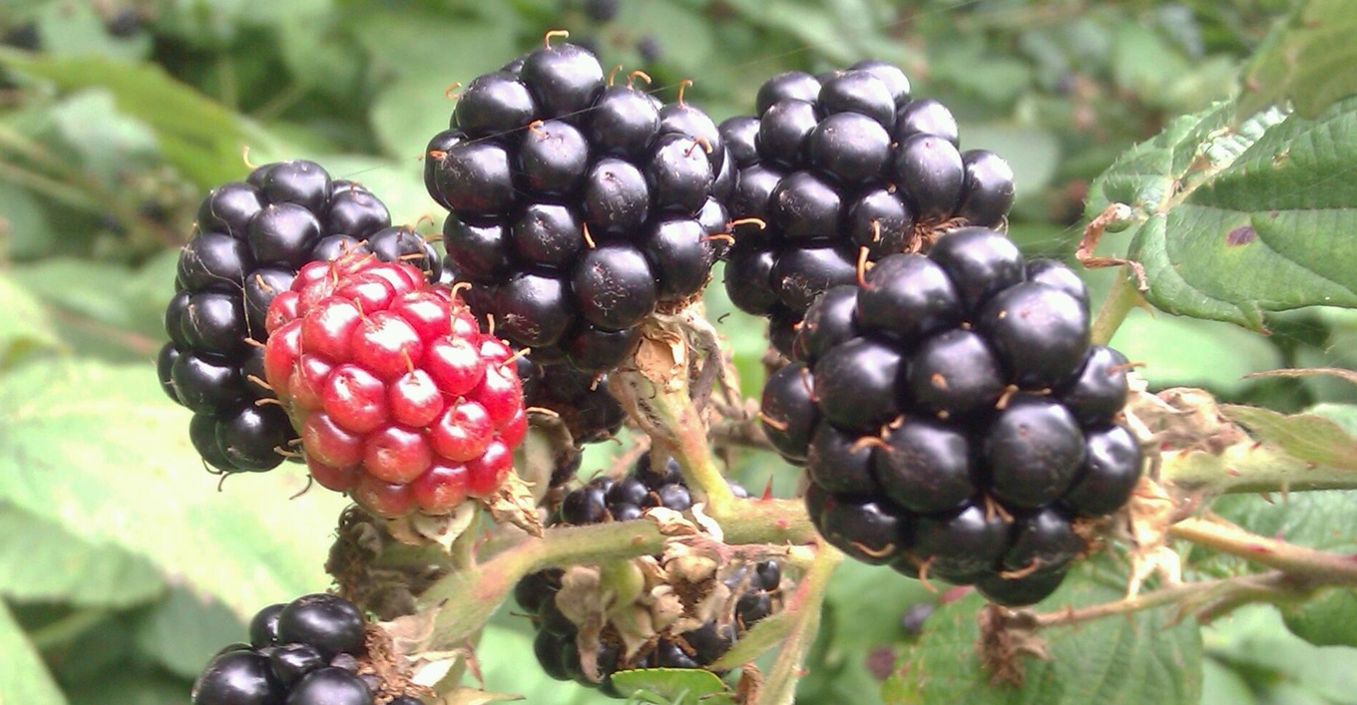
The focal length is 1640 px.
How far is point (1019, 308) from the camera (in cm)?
9.6
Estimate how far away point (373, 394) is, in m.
0.109
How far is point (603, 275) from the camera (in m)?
0.113
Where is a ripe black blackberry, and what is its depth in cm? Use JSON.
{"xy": [956, 418], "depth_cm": 9.6}
